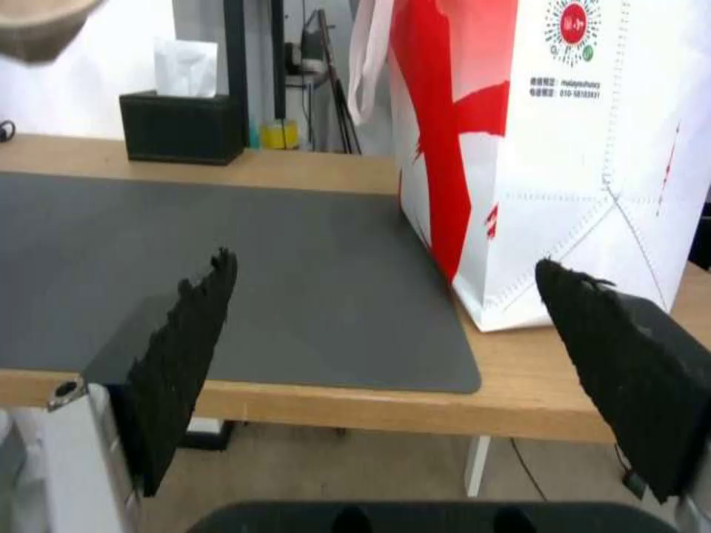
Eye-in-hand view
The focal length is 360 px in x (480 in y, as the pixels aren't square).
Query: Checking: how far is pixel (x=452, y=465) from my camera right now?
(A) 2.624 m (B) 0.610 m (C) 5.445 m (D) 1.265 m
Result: (D) 1.265 m
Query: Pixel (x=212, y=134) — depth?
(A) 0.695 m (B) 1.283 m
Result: (A) 0.695 m
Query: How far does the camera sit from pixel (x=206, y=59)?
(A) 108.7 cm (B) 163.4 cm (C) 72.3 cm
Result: (C) 72.3 cm
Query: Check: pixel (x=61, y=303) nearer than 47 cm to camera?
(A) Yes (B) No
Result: (A) Yes
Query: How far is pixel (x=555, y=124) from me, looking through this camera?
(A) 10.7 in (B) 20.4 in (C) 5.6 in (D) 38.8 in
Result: (A) 10.7 in
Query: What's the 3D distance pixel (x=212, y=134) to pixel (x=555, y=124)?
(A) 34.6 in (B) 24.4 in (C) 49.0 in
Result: (B) 24.4 in
